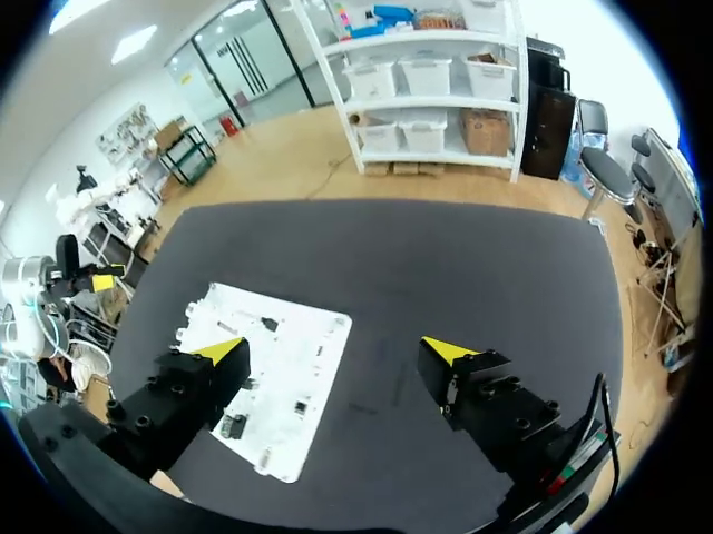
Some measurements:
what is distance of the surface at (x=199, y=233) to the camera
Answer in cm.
Its depth is about 56.5 cm.
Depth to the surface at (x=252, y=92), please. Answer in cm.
247.5 cm or so.
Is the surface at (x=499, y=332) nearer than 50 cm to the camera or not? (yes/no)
Yes.
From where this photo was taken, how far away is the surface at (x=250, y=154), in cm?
I'd estimate 237.0 cm.
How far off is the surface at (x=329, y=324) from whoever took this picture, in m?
It's about 0.311 m away.
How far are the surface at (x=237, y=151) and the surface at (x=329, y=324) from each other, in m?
About 3.004 m apart.
